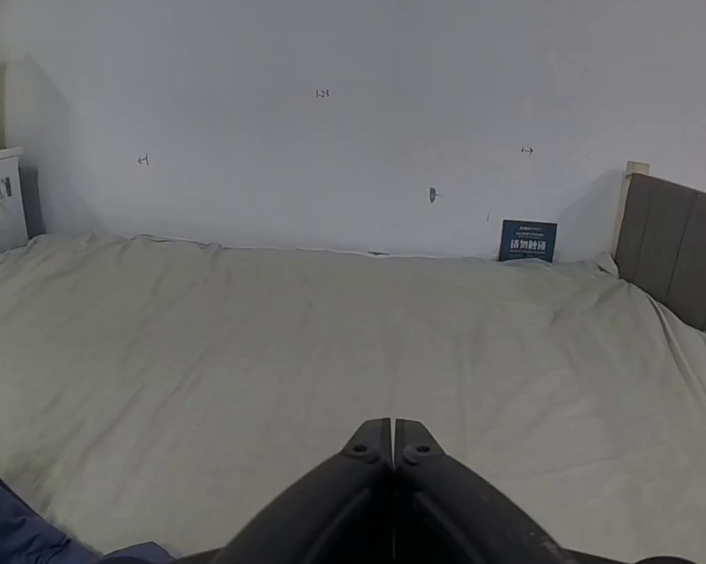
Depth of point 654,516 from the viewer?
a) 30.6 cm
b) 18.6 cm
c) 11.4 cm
a) 30.6 cm

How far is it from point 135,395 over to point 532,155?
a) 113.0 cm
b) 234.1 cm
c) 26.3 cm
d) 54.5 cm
a) 113.0 cm

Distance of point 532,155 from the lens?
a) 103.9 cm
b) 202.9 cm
a) 103.9 cm

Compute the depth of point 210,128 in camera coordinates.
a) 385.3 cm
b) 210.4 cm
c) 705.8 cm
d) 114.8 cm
d) 114.8 cm

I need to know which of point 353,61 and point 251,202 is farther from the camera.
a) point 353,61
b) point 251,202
b) point 251,202

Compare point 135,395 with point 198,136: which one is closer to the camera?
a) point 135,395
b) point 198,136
a) point 135,395

